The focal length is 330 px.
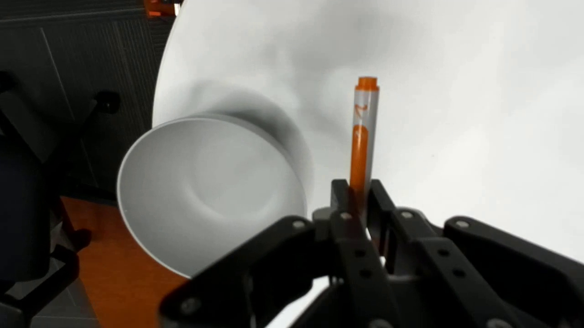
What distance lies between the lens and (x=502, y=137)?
12.16 inches

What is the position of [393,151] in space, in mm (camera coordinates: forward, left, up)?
(327, -97, 14)

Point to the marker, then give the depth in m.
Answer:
(363, 118), 0.150 m

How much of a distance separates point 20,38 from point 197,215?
1.154m

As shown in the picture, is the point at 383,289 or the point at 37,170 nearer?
the point at 383,289

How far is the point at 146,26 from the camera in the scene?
3.320ft

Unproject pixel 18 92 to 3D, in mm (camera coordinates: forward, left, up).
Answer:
(1165, 960, 254)

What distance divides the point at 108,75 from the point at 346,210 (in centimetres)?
119.1

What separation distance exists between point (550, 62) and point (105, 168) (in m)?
1.340

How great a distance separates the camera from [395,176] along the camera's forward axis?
338 mm

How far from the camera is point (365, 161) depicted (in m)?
0.154

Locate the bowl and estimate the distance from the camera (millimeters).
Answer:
(219,182), 359 millimeters

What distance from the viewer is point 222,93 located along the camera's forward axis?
31.9 centimetres

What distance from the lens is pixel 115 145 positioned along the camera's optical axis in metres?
1.202

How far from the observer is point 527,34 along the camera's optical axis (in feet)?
0.886

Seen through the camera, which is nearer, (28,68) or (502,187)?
(502,187)

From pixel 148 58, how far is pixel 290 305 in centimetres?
111.3

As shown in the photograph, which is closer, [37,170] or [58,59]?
[37,170]

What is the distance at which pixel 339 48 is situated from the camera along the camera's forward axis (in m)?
0.291
